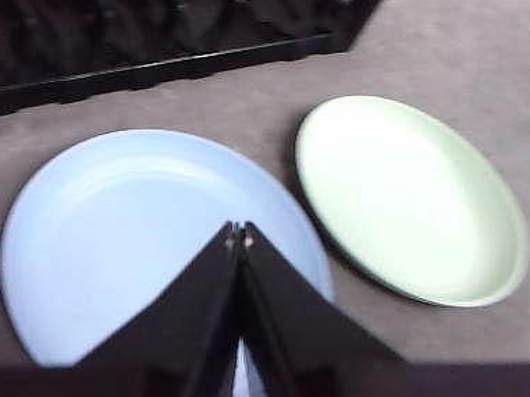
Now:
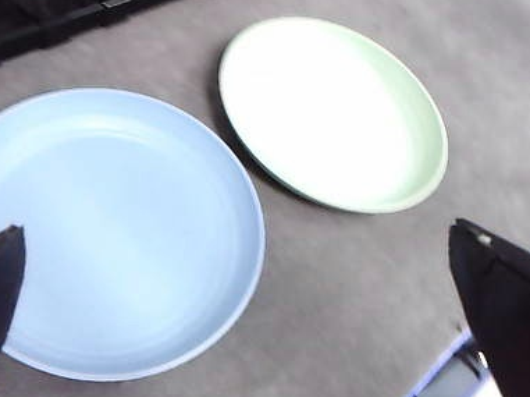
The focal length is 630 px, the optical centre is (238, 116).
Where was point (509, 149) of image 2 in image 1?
out of view
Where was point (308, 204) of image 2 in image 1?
[373, 284]
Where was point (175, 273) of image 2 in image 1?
hidden
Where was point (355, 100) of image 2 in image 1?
[429, 189]
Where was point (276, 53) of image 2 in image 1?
[353, 130]
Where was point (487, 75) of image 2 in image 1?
out of view
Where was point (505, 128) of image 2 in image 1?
out of view
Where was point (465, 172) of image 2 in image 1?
out of view
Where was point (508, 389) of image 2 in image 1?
on the gripper
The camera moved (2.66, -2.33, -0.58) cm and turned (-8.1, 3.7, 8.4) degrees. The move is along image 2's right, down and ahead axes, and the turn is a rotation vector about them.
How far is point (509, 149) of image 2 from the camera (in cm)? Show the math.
In image 1: out of view, so can't triangulate
Depth ≈ 58.8 cm
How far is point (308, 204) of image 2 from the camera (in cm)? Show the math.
In image 1: (373, 284)
Lens distortion: small
Corrected for the turn = (373, 284) rotated by (8.1, -3.7, -8.4) degrees = (344, 173)
Disparity in x = 344 − 308 = 36 px
Pixels from centre = 344 − 238 = 106 px
Depth = (focal length × move right − pixels from centre × move ahead) / disparity = (630 × 2.66 − 106 × (-0.58)) / 36 = (1675.8 − (-61.48)) / 36 = 1737.28 / 36 = 48.3 cm
